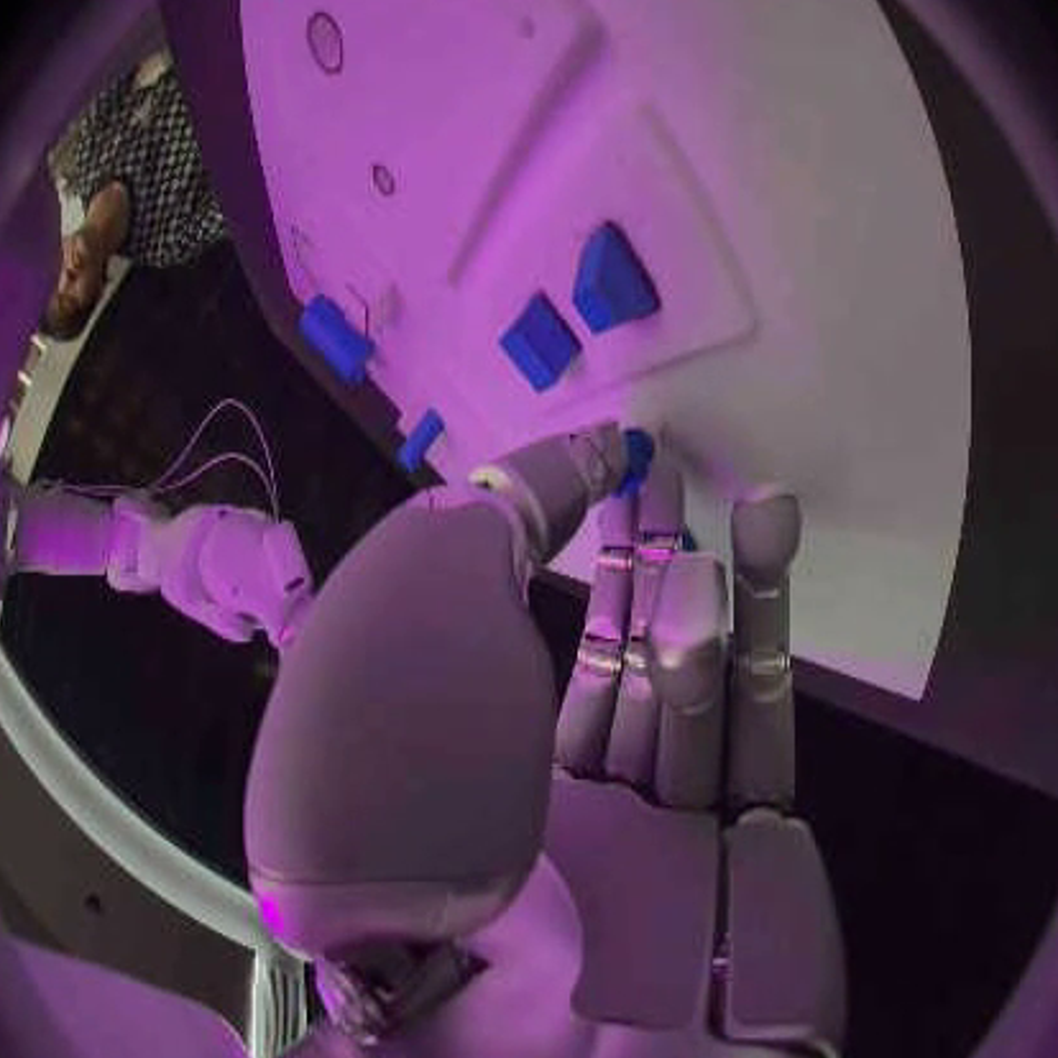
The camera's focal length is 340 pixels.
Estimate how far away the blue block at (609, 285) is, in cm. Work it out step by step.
Real span ≈ 1.9 cm
Opposite edges: (588, 244), (627, 321)
Span in the image = √((627 − 588)² + (321 − 244)²) = 86 px
Distance from the camera = focal length × real span / span in the image = 340 × 1.9 / 86 = 7.5 cm
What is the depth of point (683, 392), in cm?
10.2
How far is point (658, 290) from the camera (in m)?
0.075
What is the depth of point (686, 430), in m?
0.115
